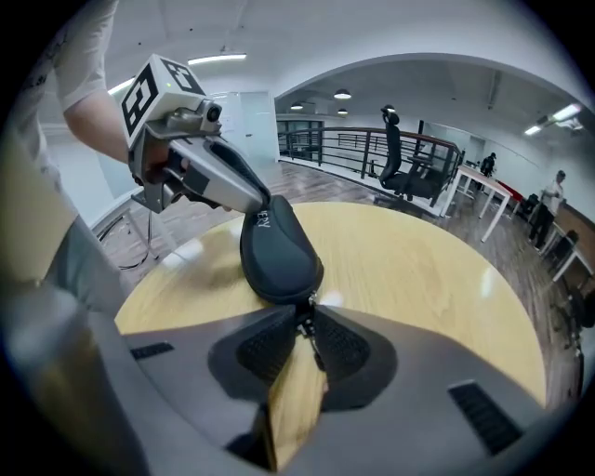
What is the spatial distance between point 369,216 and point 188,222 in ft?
7.919

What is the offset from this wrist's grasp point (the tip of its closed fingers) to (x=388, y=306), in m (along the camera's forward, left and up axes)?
(0.015, -0.096, -0.020)

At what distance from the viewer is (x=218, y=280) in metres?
0.156

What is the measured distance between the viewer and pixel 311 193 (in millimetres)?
2191

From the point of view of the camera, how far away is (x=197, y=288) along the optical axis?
0.476ft

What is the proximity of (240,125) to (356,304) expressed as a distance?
4971 mm

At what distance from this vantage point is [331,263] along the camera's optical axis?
169 millimetres

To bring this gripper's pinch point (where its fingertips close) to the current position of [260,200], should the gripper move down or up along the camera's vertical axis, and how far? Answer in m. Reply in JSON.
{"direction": "up", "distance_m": 0.088}

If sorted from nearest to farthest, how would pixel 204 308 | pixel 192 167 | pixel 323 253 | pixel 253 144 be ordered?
pixel 192 167 < pixel 204 308 < pixel 323 253 < pixel 253 144

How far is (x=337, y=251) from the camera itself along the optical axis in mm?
184

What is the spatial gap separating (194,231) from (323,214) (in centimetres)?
201.0

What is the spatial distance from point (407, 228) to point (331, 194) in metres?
2.025

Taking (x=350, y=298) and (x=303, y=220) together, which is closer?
(x=350, y=298)

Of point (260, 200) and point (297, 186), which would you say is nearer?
point (260, 200)

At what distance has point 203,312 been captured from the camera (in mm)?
123

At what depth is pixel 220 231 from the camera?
0.763ft

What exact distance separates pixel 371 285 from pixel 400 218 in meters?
0.175

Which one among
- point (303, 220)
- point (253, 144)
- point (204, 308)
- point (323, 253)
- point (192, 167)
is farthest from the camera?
point (253, 144)

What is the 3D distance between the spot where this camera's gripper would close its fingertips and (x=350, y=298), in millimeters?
65

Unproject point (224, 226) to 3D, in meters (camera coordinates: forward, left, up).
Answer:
(0.242, 0.143, 0.017)

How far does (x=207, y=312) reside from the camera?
0.406 feet

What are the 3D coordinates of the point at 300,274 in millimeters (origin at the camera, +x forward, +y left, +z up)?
(105, 0, -30)

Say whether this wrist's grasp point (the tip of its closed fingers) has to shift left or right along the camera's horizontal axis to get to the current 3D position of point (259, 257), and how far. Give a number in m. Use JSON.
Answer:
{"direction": "left", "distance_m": 0.027}

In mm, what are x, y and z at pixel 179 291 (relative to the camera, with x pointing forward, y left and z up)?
(140, 155, -72)

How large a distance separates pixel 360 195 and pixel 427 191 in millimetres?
1012

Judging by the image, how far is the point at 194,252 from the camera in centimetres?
19.2

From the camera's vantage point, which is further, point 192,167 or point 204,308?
point 204,308
